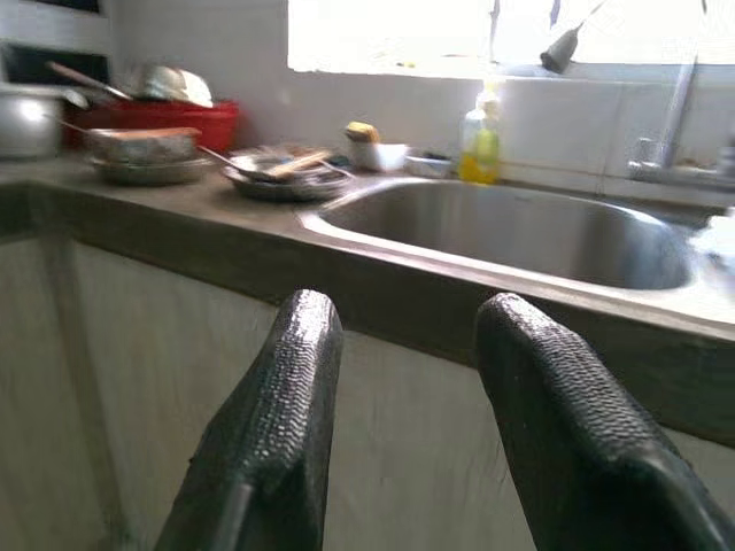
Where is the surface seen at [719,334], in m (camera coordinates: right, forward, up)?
(0.257, 0.341, -0.048)

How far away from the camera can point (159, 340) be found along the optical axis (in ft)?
2.372

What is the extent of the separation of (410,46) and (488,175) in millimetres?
456

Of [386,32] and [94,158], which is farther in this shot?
[386,32]

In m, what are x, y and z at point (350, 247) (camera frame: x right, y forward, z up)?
(-0.018, 0.481, 0.022)

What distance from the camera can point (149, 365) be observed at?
76.2 centimetres

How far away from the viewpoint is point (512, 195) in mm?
873

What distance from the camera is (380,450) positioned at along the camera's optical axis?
555mm

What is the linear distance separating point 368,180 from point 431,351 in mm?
455

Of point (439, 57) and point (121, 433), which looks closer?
point (121, 433)

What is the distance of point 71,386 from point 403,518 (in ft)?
2.194

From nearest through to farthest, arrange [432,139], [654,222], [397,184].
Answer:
1. [654,222]
2. [397,184]
3. [432,139]

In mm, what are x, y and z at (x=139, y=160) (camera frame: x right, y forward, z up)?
(-353, 715, 167)

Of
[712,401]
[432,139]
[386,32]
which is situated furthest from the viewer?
[386,32]

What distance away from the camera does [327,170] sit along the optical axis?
68.1cm

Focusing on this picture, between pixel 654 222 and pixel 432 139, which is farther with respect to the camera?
pixel 432 139

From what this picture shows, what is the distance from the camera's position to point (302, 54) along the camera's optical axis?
1.119m

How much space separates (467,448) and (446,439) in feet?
0.081

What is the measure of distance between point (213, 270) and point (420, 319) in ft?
0.896

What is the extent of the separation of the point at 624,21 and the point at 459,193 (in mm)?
424

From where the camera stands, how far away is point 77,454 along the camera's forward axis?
900 mm

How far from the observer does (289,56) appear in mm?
1089

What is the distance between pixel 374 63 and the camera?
118.8 centimetres
